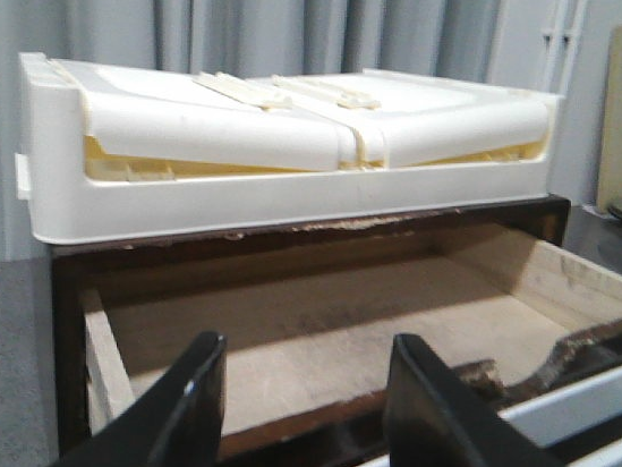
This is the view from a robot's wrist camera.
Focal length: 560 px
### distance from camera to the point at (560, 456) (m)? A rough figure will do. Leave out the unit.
0.26

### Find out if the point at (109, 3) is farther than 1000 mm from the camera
no

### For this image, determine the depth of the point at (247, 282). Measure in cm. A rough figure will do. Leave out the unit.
42

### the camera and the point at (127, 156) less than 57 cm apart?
yes

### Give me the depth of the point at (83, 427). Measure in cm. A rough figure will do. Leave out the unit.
28

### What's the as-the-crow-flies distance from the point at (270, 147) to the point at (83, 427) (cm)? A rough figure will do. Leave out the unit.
17

